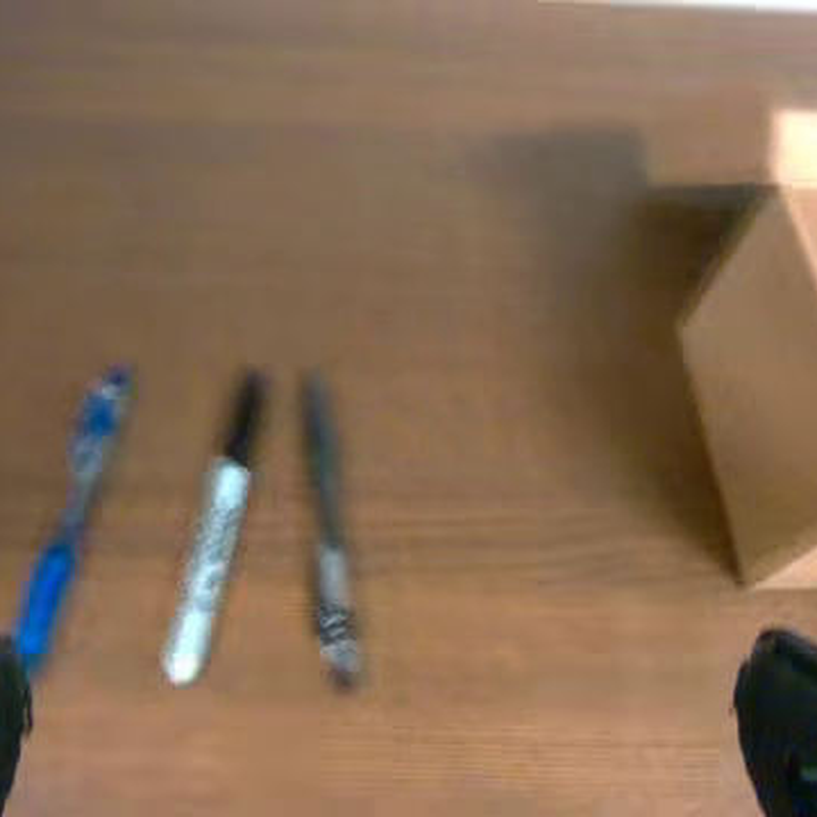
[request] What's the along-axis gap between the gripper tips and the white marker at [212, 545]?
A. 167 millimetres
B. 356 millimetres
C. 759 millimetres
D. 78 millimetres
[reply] A
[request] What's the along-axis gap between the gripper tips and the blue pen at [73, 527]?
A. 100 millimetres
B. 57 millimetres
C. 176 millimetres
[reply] C
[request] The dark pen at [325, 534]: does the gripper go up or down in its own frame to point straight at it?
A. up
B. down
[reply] B
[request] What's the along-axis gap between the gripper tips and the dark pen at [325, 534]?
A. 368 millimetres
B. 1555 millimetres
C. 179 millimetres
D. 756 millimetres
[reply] C
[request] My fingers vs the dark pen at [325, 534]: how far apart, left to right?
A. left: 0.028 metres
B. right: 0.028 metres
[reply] A
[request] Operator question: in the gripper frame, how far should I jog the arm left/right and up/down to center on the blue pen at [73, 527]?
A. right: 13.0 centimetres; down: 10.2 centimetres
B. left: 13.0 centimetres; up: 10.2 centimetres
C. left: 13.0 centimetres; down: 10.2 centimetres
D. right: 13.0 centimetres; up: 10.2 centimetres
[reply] C
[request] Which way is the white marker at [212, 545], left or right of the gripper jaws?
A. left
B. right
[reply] A
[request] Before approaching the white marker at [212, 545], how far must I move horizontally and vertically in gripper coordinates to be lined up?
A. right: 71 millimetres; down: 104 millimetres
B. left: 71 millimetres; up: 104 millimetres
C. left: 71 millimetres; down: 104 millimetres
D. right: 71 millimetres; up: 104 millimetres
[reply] C
